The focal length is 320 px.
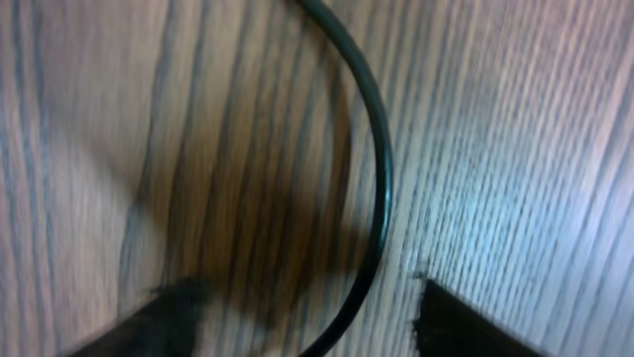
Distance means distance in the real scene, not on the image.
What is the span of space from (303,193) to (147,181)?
4.7 centimetres

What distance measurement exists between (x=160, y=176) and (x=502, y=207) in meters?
0.111

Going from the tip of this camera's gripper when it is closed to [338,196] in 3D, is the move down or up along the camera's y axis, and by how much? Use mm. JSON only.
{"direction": "up", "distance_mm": 29}

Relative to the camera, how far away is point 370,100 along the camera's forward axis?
9.5 centimetres

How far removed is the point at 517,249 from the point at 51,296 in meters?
0.155

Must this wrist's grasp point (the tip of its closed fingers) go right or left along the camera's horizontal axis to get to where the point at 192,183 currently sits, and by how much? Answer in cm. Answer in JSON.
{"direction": "left", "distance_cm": 3.6}

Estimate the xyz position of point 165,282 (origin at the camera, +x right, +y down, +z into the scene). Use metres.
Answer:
(-0.047, 0.034, 0.102)

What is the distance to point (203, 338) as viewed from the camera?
0.108 metres

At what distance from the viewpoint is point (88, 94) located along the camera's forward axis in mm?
89

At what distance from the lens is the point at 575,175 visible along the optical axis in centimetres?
10.8

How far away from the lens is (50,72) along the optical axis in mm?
87

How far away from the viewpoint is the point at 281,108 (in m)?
0.095

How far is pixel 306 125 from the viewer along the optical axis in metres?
0.096

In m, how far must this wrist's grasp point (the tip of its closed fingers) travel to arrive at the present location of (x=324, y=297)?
0.015

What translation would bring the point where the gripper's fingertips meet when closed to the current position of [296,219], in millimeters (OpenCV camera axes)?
(-5, -21, 7)

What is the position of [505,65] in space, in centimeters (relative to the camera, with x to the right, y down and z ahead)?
(5.9, -3.4, 9.9)

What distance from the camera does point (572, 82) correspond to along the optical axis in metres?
0.102

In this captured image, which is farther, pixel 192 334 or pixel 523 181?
pixel 523 181

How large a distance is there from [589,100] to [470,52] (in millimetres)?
45

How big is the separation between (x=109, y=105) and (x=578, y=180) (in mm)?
151

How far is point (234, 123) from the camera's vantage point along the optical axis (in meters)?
0.094

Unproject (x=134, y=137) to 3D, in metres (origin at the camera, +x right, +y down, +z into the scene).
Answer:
(-0.052, -0.011, 0.092)

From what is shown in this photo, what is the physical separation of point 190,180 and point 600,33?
0.442 ft
